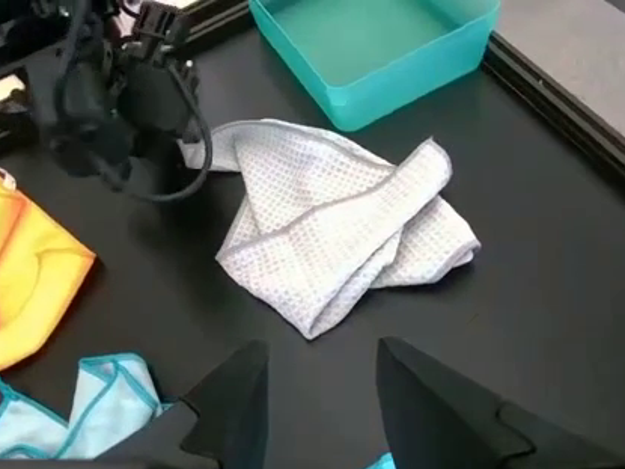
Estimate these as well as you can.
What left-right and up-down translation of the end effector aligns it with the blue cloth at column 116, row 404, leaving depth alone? Left by 13.5 cm, down by 17.6 cm
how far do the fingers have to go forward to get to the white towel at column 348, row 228 31.2 cm
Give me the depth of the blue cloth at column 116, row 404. 38.5 cm
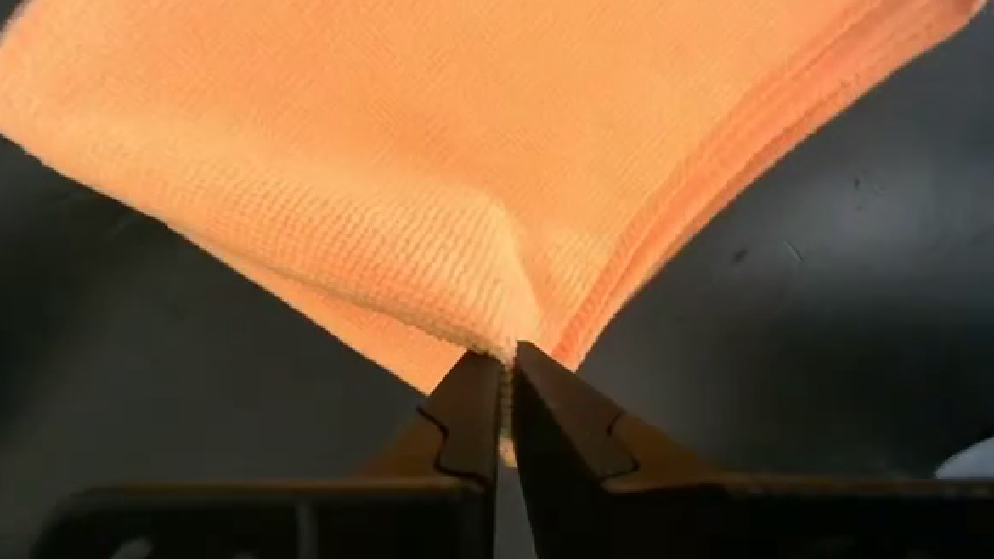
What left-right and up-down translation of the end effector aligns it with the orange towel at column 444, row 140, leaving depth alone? Left by 1.3 cm, up by 4.0 cm
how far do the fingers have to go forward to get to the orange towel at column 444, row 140 4.0 cm
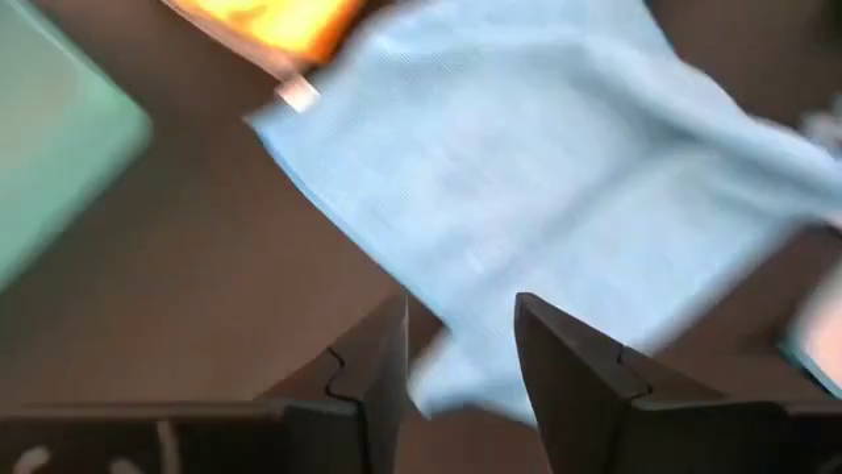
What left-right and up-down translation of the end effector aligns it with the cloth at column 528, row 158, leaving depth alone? Right by 5.9 cm, up by 0.9 cm
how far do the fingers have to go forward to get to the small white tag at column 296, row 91 21.6 cm
